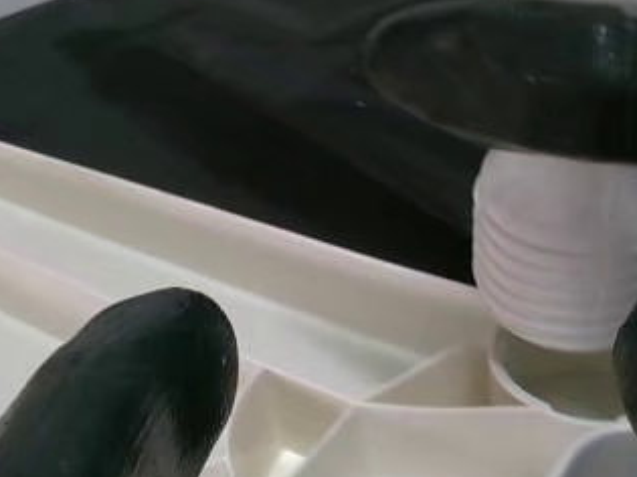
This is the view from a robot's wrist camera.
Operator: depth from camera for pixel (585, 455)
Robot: 17.3 cm
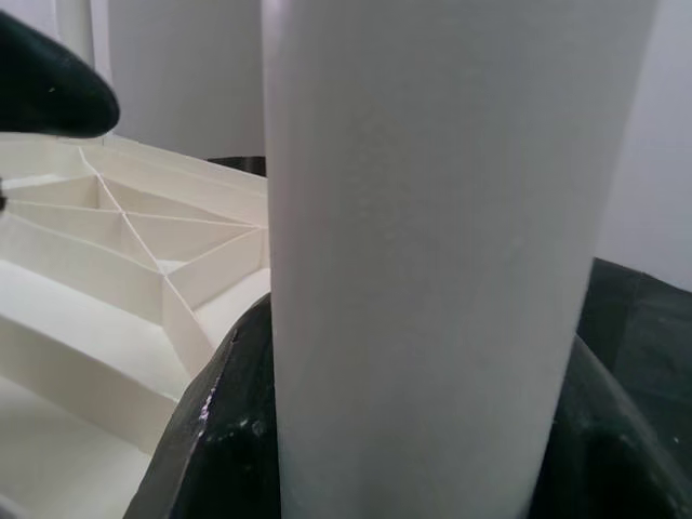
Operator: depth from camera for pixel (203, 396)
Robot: 6.0 cm
